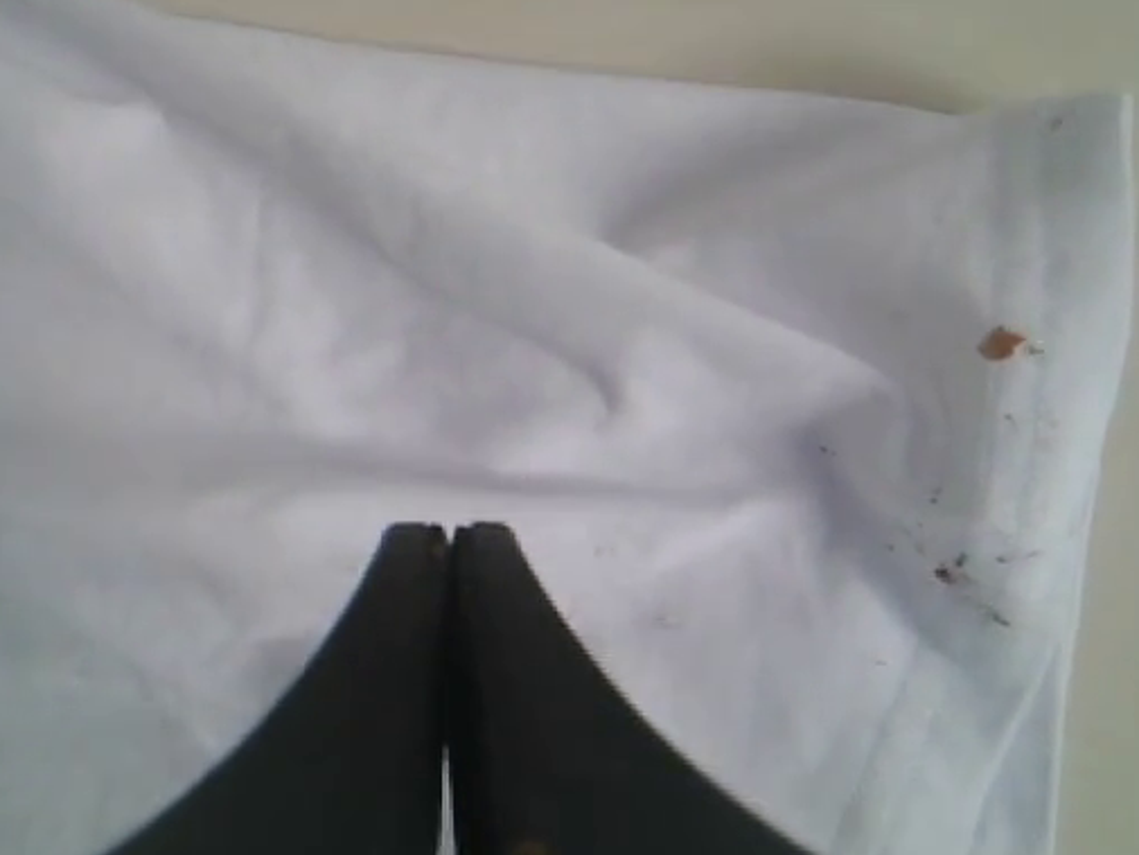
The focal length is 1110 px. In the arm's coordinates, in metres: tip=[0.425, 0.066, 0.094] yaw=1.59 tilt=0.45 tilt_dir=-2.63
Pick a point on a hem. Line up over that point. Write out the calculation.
Hem: at (1083, 477)
Spot straight below the gripper: (560, 469)
Error right in the picture ≈ 0.104 m
Error up in the picture ≈ 0.004 m
Picture right, in the arm's axes = (cos(yaw), sin(yaw)) = (cos(1.59), sin(1.59)) = (-0.019, 1.000)
Picture up, in the arm's axes = (-sin(yaw), cos(yaw)) = (-1.000, -0.019)
Move = error right × picture right + error up × picture up = 0.104 × (-0.019, 1.000) + 0.004 × (-1.000, -0.019) = (-0.006, 0.104) m
New position = tip + move = (0.425, 0.066) + (-0.006, 0.104) = (0.419, 0.170) m
Distance to move = √((-0.006)² + 0.104²) = 0.104 m
Lined up to begin with (within 0.02 m)? 0.104 ≥ 0.02, so no
